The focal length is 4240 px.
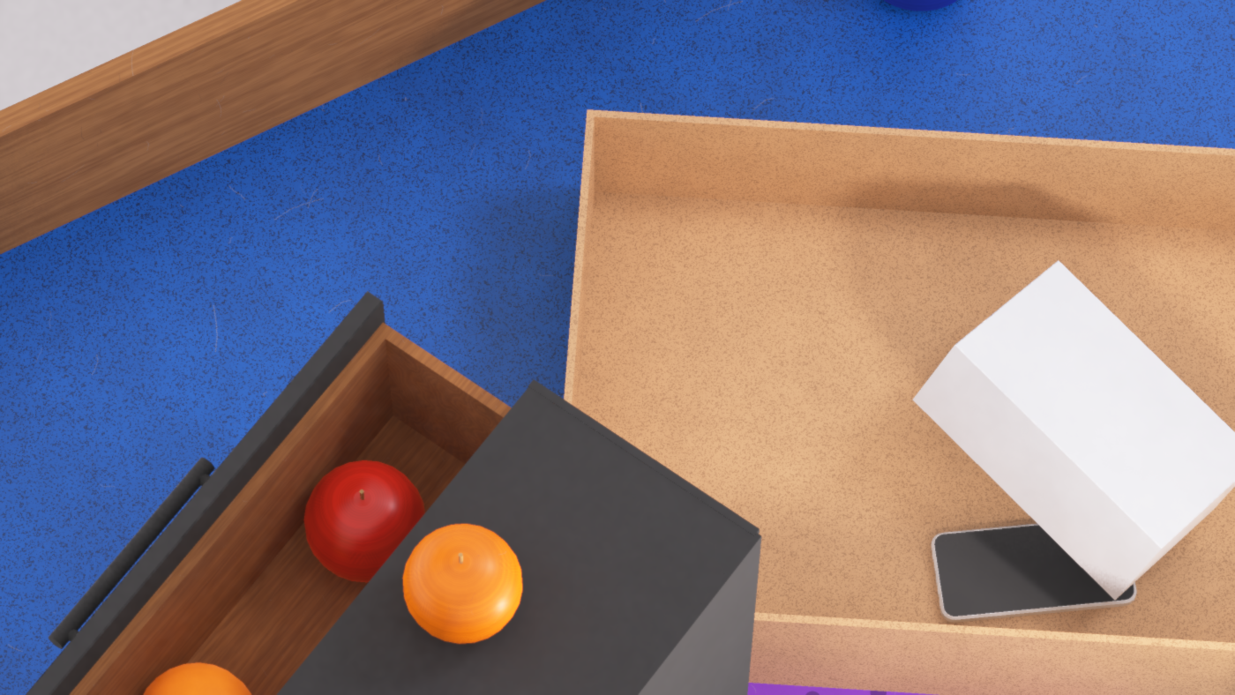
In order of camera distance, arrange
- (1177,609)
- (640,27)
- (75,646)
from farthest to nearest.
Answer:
(640,27) → (1177,609) → (75,646)

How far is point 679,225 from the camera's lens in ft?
10.621

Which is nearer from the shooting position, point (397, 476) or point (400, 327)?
point (397, 476)

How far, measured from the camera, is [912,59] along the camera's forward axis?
130.16 inches

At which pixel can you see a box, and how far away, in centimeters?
(1083, 428), 303.1 centimeters

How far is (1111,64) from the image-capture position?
10.843ft

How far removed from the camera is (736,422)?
3.164m

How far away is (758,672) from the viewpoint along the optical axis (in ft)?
10.023

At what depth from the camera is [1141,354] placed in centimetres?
309.0

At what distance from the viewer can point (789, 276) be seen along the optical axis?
3.218m

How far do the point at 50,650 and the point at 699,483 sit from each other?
0.491m

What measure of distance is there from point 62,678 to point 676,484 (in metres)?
0.375

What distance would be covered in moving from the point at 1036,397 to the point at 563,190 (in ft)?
1.432

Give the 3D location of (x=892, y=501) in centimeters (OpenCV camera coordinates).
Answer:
(20.3, 11.4, 313.6)

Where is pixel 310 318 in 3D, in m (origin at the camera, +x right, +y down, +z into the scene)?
(-0.232, -0.022, 3.204)

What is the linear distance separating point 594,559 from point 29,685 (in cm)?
73.5

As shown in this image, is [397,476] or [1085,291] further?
[1085,291]

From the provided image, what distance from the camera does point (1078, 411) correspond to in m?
3.038
